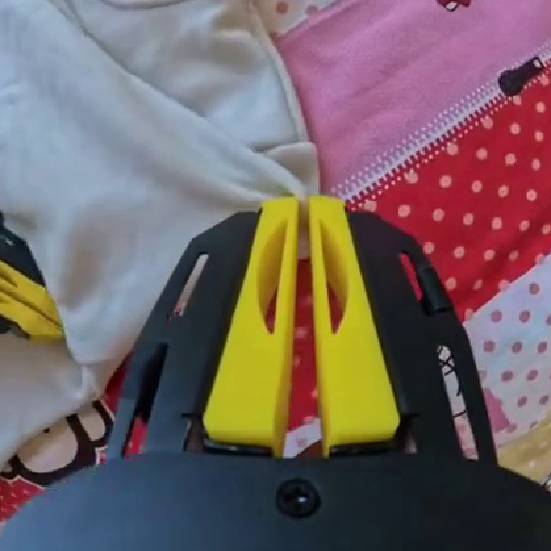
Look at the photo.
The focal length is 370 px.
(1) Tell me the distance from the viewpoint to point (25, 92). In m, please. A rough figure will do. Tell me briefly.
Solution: The distance from the camera to point (25, 92) is 0.17 m.
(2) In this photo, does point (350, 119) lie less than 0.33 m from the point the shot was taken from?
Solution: Yes.
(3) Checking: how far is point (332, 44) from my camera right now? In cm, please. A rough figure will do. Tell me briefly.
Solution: In camera coordinates, point (332, 44) has a depth of 16 cm.
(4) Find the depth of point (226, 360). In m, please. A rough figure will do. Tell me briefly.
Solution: The range from the camera to point (226, 360) is 0.07 m.
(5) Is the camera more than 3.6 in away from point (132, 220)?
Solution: Yes.
